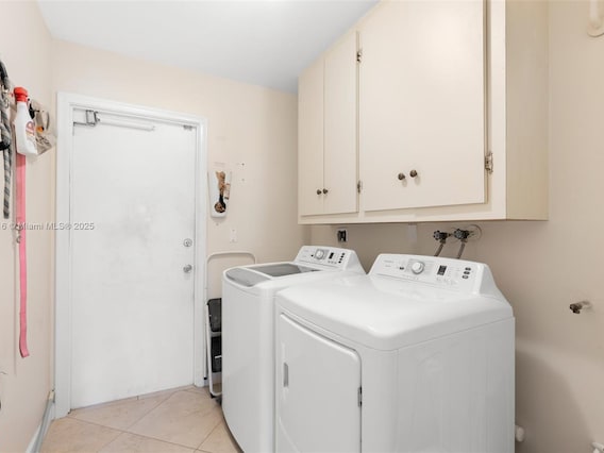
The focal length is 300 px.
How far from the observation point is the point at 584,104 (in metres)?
1.14

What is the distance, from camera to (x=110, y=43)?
6.40 ft

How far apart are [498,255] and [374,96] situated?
96 centimetres

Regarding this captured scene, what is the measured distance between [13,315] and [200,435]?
3.83 ft

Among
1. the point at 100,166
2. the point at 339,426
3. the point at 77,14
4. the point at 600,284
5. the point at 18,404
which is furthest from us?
the point at 100,166

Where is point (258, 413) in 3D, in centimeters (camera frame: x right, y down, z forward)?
(-20, 85, 138)

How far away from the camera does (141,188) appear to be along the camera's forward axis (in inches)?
84.0

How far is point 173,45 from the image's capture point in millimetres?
1981

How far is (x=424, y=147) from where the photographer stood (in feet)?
4.22

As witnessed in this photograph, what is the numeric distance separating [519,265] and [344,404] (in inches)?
38.8

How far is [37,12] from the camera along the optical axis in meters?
1.59

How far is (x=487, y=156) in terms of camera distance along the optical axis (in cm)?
108

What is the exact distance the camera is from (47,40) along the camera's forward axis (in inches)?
70.0

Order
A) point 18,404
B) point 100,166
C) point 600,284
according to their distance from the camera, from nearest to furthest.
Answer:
1. point 600,284
2. point 18,404
3. point 100,166

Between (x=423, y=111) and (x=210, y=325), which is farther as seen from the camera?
(x=210, y=325)

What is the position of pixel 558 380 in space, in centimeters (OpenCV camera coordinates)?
(102, 61, 121)

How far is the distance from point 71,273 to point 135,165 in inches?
32.5

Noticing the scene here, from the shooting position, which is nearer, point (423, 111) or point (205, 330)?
point (423, 111)

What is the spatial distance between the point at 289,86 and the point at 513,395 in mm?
2496

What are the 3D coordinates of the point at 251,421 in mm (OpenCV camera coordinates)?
(-243, 936, 1447)

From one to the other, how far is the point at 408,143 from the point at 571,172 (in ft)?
1.99

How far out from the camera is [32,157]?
1.33 meters

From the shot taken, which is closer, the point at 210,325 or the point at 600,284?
the point at 600,284
